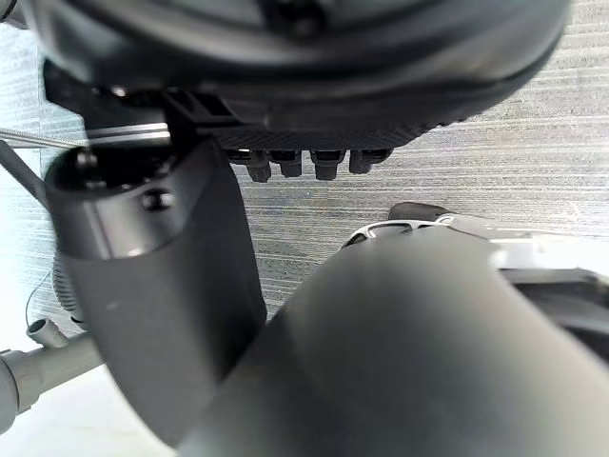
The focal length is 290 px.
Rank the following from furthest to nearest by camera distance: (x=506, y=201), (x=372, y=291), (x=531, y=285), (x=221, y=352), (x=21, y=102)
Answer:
1. (x=21, y=102)
2. (x=506, y=201)
3. (x=531, y=285)
4. (x=372, y=291)
5. (x=221, y=352)

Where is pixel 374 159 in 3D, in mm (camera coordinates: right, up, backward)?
(25, 28, -109)

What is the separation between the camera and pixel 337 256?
115 mm

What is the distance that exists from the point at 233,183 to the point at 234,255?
0.02 meters

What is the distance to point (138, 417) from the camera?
0.06m

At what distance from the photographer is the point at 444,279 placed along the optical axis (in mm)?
94

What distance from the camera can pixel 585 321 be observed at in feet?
0.40

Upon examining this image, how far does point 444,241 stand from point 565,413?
0.194 ft

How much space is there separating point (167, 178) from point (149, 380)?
0.04m

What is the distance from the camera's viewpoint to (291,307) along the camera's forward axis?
0.09 meters

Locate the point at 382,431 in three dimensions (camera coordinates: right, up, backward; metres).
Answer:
(0.015, -0.042, -0.060)

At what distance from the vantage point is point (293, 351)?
7.0cm

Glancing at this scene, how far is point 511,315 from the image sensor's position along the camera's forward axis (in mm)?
85

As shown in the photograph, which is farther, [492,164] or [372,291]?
[492,164]

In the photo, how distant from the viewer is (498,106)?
0.50 m

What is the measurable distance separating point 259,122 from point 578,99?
63.9 centimetres

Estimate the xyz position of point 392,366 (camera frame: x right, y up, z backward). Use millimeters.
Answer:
(20, -32, -68)

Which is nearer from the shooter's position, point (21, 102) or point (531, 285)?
point (531, 285)

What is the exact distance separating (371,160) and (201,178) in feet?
0.24

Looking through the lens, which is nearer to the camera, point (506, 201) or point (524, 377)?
point (524, 377)

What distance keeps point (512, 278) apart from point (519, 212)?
0.50 meters

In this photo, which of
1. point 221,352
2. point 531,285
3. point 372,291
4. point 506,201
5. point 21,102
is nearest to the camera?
point 221,352

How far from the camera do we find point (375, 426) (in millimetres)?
60
